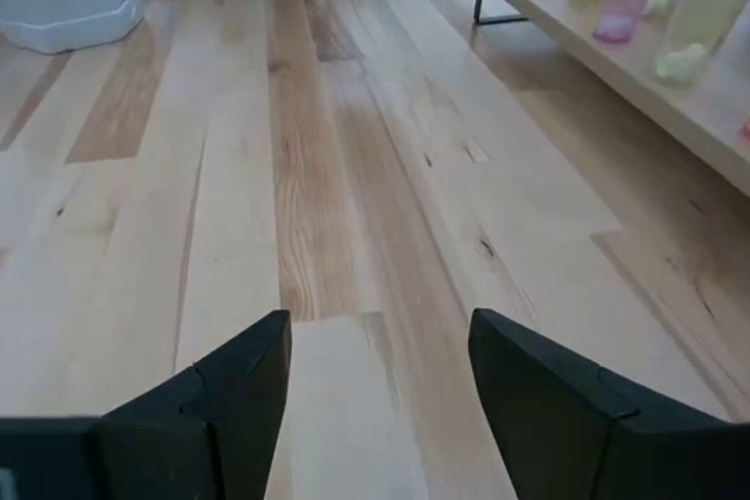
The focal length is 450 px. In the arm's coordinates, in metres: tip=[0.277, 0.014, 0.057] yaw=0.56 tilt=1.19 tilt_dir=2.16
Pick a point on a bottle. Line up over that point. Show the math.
Bottle: at (620, 29)
Spot straight below the gripper: (386, 451)
Error right in the image ≈ 0.158 m
Error up in the image ≈ 0.223 m
Image right, in the arm's axes = (cos(yaw), sin(yaw)) = (cos(0.56), sin(0.56)) = (0.847, 0.531)
Image up, in the arm's axes = (-sin(yaw), cos(yaw)) = (-0.531, 0.847)
Move = error right × image right + error up × image up = 0.158 × (0.847, 0.531) + 0.223 × (-0.531, 0.847) = (0.015, 0.273) m
Target = tip + move = (0.277, 0.014) + (0.015, 0.273) = (0.292, 0.287) m
Length of the move = √(0.015² + 0.273²) = 0.273 m
Lined up to begin with (within 0.02 m)? 0.273 ≥ 0.02, so no
